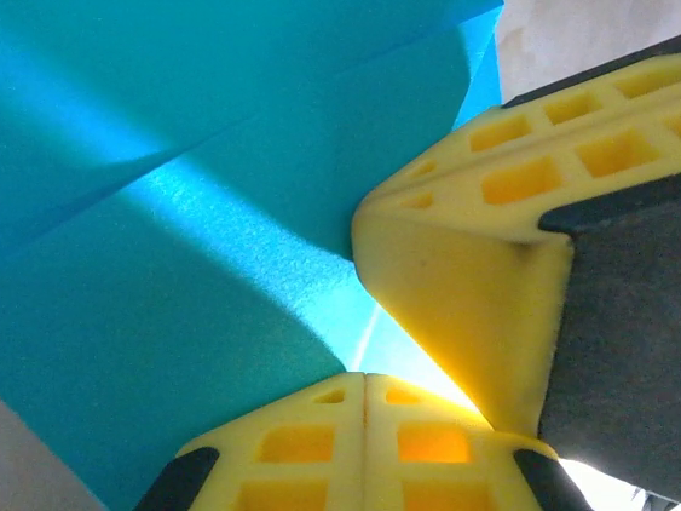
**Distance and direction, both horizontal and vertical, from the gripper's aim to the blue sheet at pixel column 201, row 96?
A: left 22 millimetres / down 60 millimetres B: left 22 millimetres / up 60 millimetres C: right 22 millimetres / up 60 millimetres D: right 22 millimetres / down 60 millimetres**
B: left 22 millimetres / up 60 millimetres

